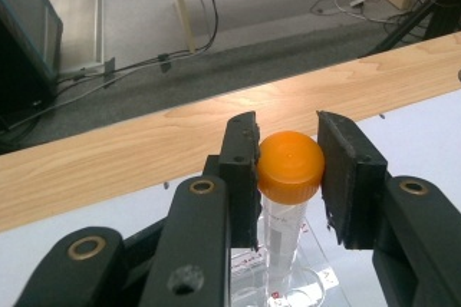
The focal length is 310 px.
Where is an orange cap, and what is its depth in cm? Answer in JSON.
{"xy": [290, 164], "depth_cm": 8.7}
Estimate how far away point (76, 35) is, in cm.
168.4
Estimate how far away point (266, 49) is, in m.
1.509
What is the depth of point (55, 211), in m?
0.259
